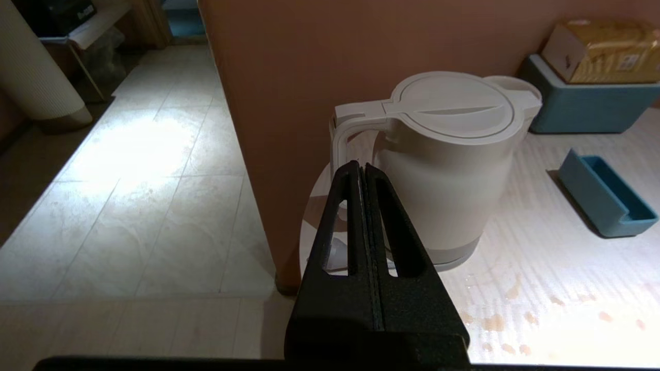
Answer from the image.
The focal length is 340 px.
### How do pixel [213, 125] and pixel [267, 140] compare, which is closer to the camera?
pixel [267, 140]

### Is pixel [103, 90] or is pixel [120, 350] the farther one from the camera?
pixel [103, 90]

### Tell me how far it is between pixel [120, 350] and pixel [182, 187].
0.70 meters

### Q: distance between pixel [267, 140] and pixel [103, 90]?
1.97 meters

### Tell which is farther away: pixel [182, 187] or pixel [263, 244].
pixel [182, 187]

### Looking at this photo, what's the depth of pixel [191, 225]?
1.39 meters

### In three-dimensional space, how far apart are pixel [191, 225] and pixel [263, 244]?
0.33 meters

